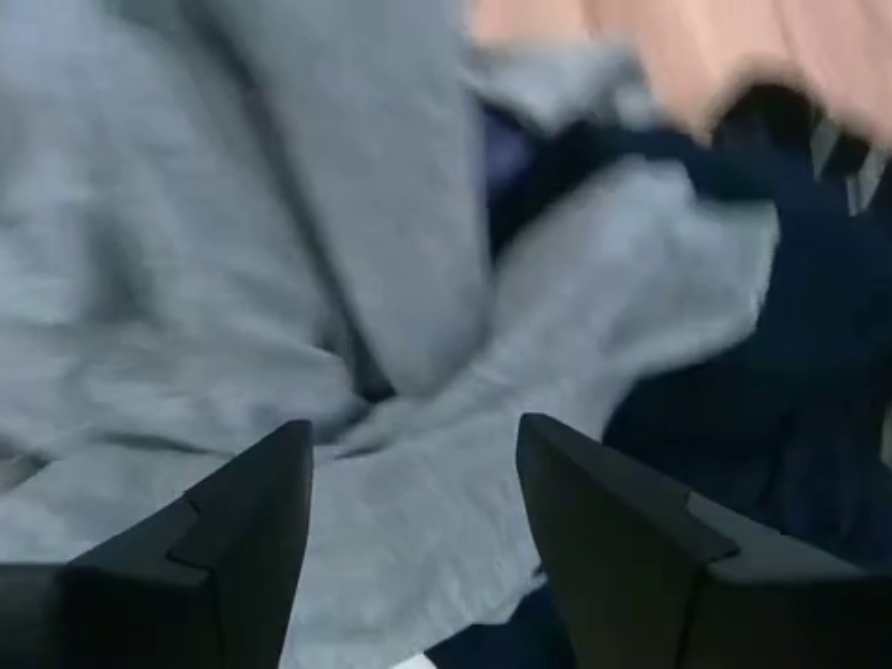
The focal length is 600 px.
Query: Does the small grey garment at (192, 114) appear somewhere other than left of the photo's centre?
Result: no
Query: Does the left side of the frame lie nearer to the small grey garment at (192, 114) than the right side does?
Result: yes
